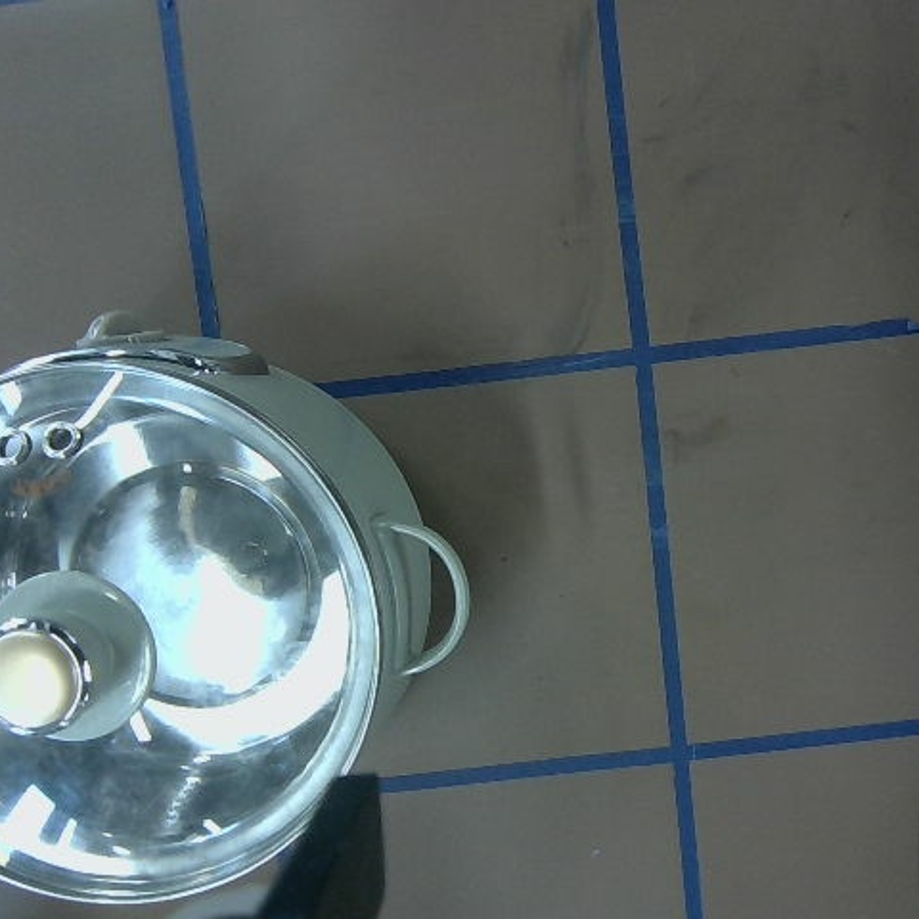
Query: How far do I need to slide sideways to line up with the lid seen at (173, 627) in centimetres? Number only. Positive means left.
Result: +20.8
